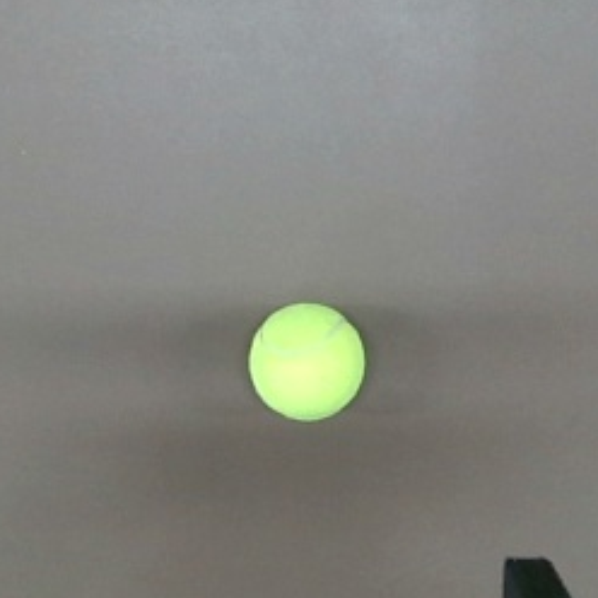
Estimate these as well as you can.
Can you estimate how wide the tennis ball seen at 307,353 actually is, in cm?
It measures about 6.3 cm.
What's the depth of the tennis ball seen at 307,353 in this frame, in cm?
The camera is 49.9 cm from the tennis ball seen at 307,353.
